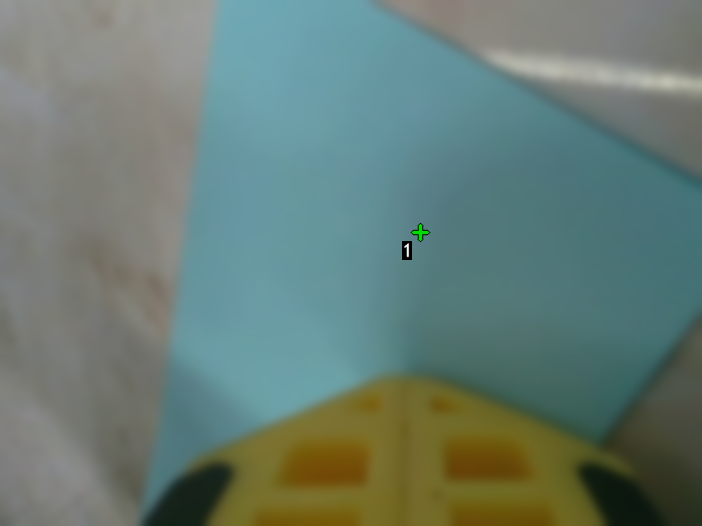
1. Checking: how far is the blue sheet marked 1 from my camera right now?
The distance between the camera and the blue sheet marked 1 comes out to 85 millimetres.
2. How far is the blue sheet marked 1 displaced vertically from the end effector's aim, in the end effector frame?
For the arm to point straight at the blue sheet marked 1, its up/down shift in the gripper's own frame is 30 millimetres up.
